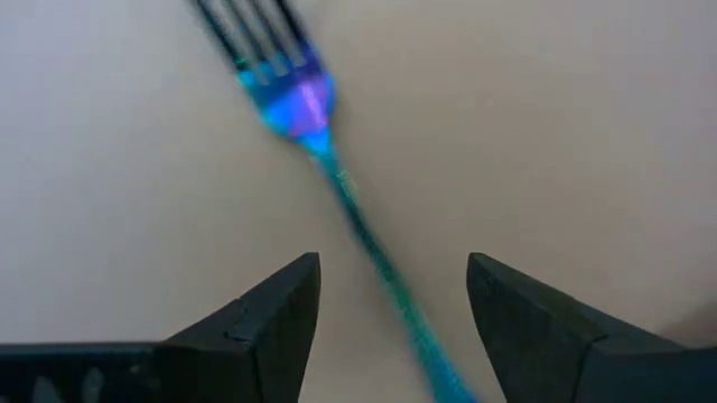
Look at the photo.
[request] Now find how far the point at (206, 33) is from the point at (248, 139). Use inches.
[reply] 1.4 in.
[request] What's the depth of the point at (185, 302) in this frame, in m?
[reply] 0.126 m.
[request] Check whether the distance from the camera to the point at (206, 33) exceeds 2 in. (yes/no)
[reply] Yes.
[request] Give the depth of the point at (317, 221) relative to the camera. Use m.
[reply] 0.122 m.
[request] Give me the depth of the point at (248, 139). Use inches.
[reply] 4.7 in.
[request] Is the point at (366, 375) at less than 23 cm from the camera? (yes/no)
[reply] Yes.
